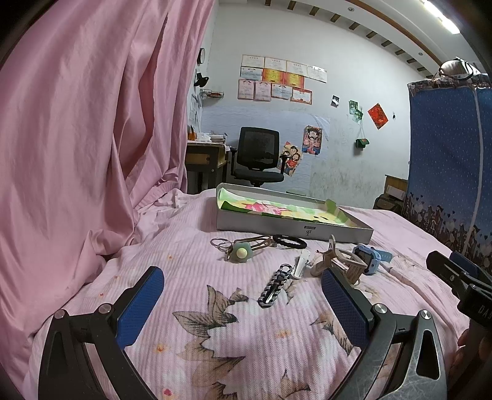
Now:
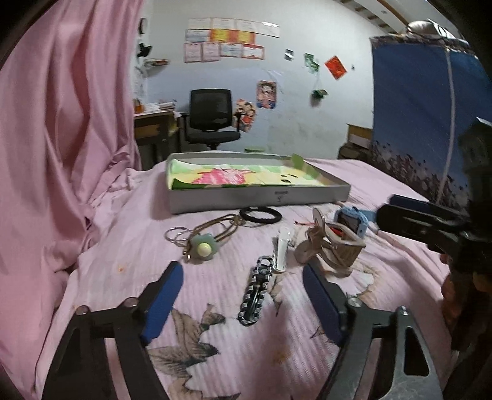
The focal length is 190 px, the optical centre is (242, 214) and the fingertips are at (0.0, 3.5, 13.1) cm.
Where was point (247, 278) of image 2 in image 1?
[270, 277]
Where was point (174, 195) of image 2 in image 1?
[222, 215]
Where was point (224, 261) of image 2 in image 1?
[255, 264]
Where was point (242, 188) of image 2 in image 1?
[278, 218]
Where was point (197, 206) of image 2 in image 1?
[239, 227]
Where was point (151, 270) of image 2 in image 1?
[197, 262]
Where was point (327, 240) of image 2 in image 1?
[337, 260]
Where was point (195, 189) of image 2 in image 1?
[240, 212]
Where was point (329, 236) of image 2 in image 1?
[338, 257]
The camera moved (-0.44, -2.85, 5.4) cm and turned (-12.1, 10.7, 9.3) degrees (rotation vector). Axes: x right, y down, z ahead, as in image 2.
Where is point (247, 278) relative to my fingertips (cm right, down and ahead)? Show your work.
Same point in image 1: (270, 277)
Lens distortion: small
Corrected for the turn = (270, 277) rotated by (12.1, -10.7, -9.3) degrees = (240, 232)
Shift in y = 232 - 278 = -46 px
Pixels from centre = 232 - 214 = 18 px
Depth = (focal length * move down - pixels from centre * move ahead) / shift = (190 * (-2.85) - 18 * 5.4) / (-46) = (-541.5 - 97.2) / (-46) = -638.7 / (-46) = 13.9 cm
Right of the camera ≈ 0.4 cm
Down from the camera ≈ 4.9 cm
From the fingertips = (right, down, depth) - fingertips = (0.4, 4.9, 13.9) - (0.0, 3.5, 13.1) = (0.4, 1.4, 0.8) cm
Would closing now pinch that exact spot? maybe
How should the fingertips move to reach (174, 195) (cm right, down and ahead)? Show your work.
Same point in image 1: (222, 215)
Lens distortion: small
Corrected for the turn = (222, 215) rotated by (12.1, -10.7, -9.3) degrees = (181, 180)
Shift in y = 180 - 195 = -15 px
Pixels from centre = 180 - 214 = -34 px
Depth = (focal length * move down - pixels from centre * move ahead) / shift = (190 * (-2.85) - (-34) * 5.4) / (-15) = (-541.5 - (-183.6)) / (-15) = -357.9 / (-15) = 23.9 cm
Right of the camera ≈ -9.0 cm
Down from the camera ≈ -2.4 cm
From the fingertips = (right, down, depth) - fingertips = (-9.0, -2.4, 23.9) - (0.0, 3.5, 13.1) = (-9.0, -5.9, 10.8) cm
Would closing now pinch that exact spot? no
